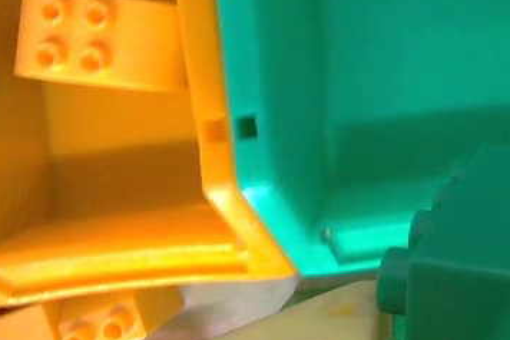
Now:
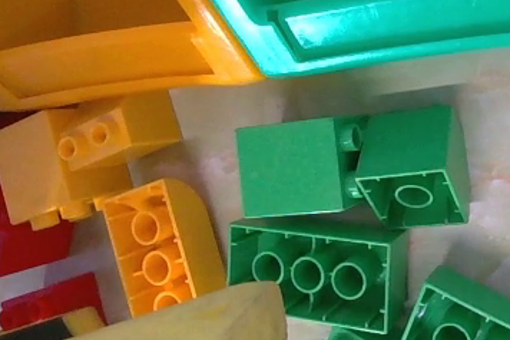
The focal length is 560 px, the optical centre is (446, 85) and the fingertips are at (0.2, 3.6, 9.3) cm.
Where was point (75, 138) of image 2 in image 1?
[80, 332]
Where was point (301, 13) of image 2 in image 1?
[346, 228]
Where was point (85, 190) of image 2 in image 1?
out of view
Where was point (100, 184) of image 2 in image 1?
out of view
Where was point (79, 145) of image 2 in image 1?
out of view
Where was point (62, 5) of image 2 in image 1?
[39, 171]
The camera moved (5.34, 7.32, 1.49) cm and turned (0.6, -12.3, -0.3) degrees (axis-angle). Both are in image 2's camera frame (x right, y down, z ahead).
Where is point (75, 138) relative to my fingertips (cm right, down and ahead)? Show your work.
Same point in image 1: (80, 332)
Lens distortion: small
Corrected for the turn = (80, 332) rotated by (-0.6, 12.3, 0.3) degrees = (230, 311)
Shift in y = 311 - 138 = 173 px
Pixels from centre = 311 - 85 = 226 px
Depth = (focal length * move down - pixels from centre * move ahead) / shift = (560 * 7.32 - 226 * 1.49) / 173 = (4099.2 - 336.74) / 173 = 3762.46 / 173 = 21.7 cm
Right of the camera ≈ -14.6 cm
Down from the camera ≈ 2.1 cm
From the fingertips = (right, down, depth) - fingertips = (-14.6, 2.1, 21.7) - (0.2, 3.6, 9.3) = (-14.8, -1.5, 12.4) cm
Is that point where the fingertips would close? no
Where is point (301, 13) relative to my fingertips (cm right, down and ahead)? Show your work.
Same point in image 1: (346, 228)
Lens distortion: small
Corrected for the turn = (346, 228) rotated by (-0.6, 12.3, 0.3) degrees = (466, 232)
Shift in y = 232 - 13 = 219 px
Pixels from centre = 232 - 85 = 147 px
Depth = (focal length * move down - pixels from centre * move ahead) / shift = (560 * 7.32 - 147 * 1.49) / 219 = (4099.2 - 219.03) / 219 = 3880.17 / 219 = 17.7 cm
Right of the camera = (x - centre x) * depth / focal length = (301 - 446) * 17.7 / 560 = -4.6 cm
Down from the camera = (y - centre y) * depth / focal length = (13 - 85) * 17.7 / 560 = -2.3 cm
From the fingertips = (right, down, depth) - fingertips = (-4.6, -2.3, 17.7) - (0.2, 3.6, 9.3) = (-4.8, -5.9, 8.4) cm
Is that point where the fingertips would close? no
